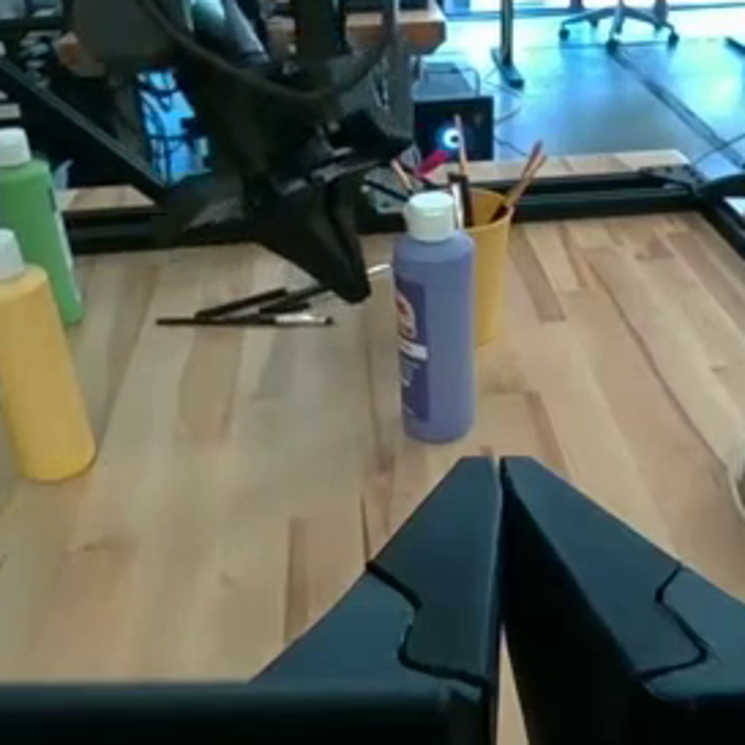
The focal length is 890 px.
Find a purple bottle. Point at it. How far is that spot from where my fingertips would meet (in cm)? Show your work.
Where the fingertips would meet: pixel (514, 507), depth ≈ 10.9 cm
Purple bottle: pixel (437, 249), depth ≈ 52.8 cm
Ahead = object depth − fingertip depth = 52.8 − 10.9 = 41.9 cm
Right of the fingertips ≈ -0.5 cm
Down from the fingertips ≈ -8.1 cm
Total distance = √(ahead² + right² + down²) = √(41.9² + (-0.5)² + (-8.1)²) = 42.7 cm
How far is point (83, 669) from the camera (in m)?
0.44
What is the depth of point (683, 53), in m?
4.41
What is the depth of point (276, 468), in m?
0.58
